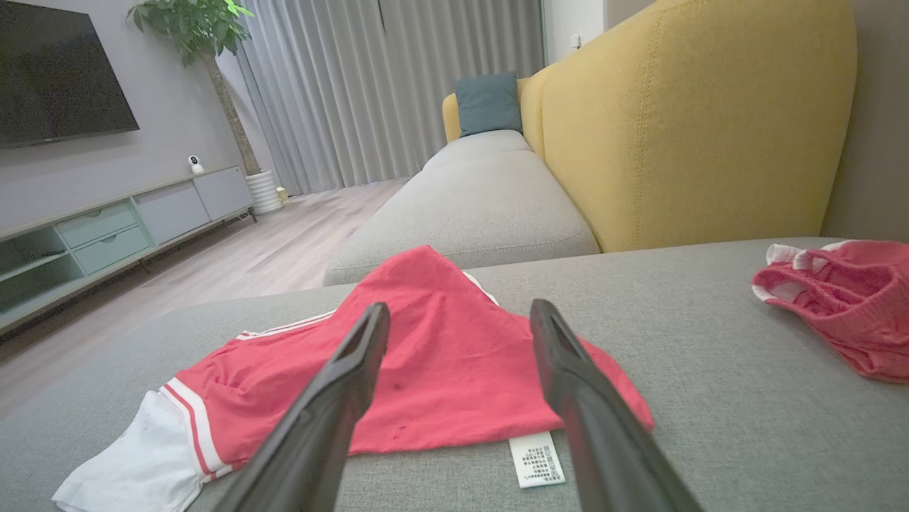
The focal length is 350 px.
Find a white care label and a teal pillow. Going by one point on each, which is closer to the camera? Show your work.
White care label: pixel (537, 466), depth ≈ 20.2 cm
Teal pillow: pixel (487, 91), depth ≈ 255.1 cm
Compare the depths: 20.2 < 255.1
Closer to the camera: white care label
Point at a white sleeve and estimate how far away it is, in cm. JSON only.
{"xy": [143, 475], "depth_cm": 25.1}
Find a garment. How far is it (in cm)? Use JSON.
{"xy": [838, 283], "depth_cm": 24.9}
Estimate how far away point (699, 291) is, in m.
0.32
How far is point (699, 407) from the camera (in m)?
0.21
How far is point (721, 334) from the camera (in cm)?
26.7
